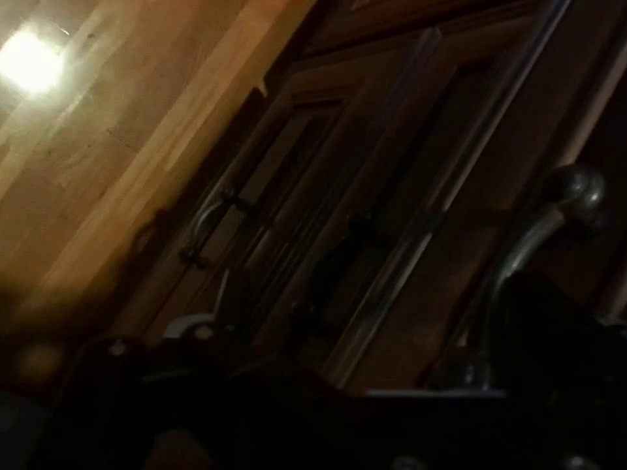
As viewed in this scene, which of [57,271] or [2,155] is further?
[57,271]

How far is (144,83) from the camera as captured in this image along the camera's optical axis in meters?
0.667

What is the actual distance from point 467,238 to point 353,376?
4.12 inches

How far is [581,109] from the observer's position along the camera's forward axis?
28.0 cm

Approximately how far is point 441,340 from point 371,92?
0.288 meters

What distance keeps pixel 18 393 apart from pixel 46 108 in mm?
381

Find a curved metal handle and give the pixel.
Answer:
(510, 260)

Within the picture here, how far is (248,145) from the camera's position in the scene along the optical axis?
23.86 inches

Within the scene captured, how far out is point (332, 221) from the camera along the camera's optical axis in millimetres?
390

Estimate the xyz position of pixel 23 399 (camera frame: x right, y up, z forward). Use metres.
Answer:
(-0.387, -0.221, 0.617)

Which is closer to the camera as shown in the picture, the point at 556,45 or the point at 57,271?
the point at 556,45

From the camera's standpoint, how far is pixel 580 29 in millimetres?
320

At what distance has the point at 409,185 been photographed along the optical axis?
1.160ft

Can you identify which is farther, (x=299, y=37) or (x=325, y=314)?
(x=299, y=37)

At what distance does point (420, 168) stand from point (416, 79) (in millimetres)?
113

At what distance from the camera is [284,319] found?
36.0 cm

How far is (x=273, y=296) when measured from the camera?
0.387 meters

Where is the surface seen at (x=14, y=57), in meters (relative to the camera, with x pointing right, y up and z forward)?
(-0.371, 0.220, 0.575)
